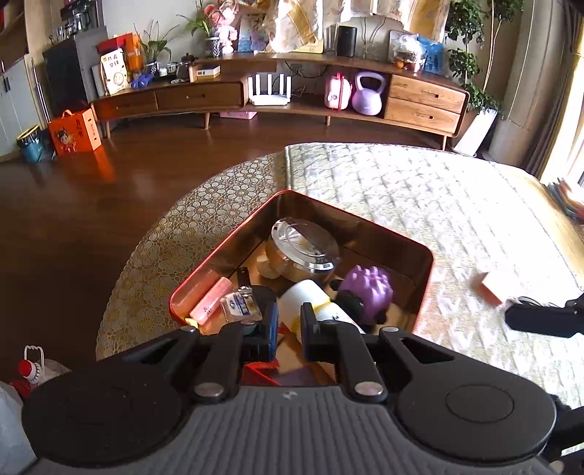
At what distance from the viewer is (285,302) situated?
224 mm

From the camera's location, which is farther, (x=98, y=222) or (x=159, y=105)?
(x=159, y=105)

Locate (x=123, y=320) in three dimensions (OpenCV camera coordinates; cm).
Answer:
(-18.3, 8.4, 25.4)

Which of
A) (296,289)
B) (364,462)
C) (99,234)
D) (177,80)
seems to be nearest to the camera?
(364,462)

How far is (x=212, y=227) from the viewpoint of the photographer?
1.155ft

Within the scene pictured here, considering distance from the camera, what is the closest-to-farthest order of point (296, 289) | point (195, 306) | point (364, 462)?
point (364, 462) < point (296, 289) < point (195, 306)

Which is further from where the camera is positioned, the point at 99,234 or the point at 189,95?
the point at 189,95

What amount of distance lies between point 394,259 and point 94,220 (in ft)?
4.376

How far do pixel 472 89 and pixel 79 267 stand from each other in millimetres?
2289

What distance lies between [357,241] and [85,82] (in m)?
2.122

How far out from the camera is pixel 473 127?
1.358 m

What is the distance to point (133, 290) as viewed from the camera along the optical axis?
0.920ft

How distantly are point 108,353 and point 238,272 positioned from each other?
0.174 m

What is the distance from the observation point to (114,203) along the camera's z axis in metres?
1.160

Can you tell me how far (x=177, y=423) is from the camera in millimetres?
46

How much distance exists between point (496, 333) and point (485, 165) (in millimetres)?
461

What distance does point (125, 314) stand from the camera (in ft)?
0.850

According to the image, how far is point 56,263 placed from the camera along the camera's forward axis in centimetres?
90.4

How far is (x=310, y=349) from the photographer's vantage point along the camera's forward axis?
94 mm

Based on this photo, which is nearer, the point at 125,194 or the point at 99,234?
the point at 99,234

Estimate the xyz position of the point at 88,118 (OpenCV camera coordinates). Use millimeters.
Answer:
(-1405, -878, 1382)

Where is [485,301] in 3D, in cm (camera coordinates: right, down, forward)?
(24.8, 7.2, 27.4)

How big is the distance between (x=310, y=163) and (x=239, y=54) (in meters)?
1.450
